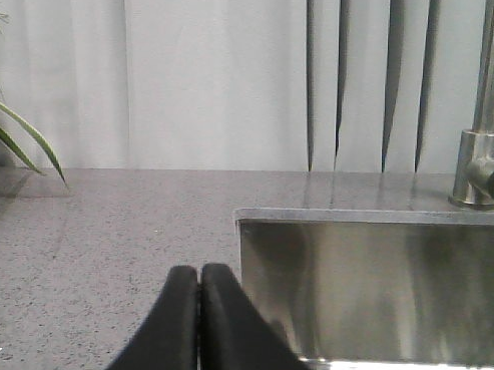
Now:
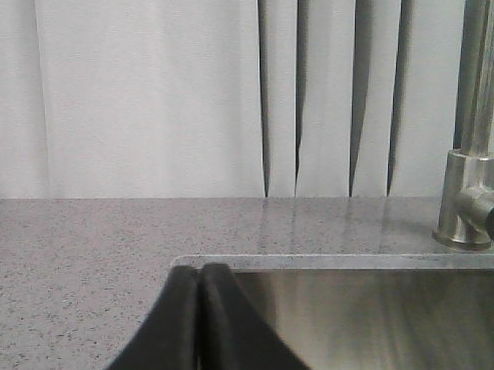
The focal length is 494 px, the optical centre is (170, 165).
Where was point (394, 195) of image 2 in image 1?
[421, 171]
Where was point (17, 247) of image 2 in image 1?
[113, 199]
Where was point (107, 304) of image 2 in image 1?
[188, 234]
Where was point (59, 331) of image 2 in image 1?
[156, 247]
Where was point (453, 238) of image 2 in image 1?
[464, 200]
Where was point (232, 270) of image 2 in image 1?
[279, 221]
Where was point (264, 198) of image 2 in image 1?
[307, 171]
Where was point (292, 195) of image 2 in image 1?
[331, 169]
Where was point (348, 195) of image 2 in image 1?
[380, 170]
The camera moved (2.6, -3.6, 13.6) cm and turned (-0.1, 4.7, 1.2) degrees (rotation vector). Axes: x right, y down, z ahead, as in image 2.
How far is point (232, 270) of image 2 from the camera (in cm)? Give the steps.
Match in image 1: (279, 221)
Lens distortion: small
With the camera's turn undone = (279, 221) rotated by (0.1, -4.7, -1.2) degrees = (238, 217)
Disparity in y = 217 − 270 = -53 px
Pixels from centre = 217 − 165 = 52 px
Depth = (focal length × move down − pixels from centre × move ahead) / disparity = (494 × (-3.6) − 52 × 13.6) / (-53) = (-1778.4 − 707.2) / (-53) = -2485.6 / (-53) = 46.9 cm
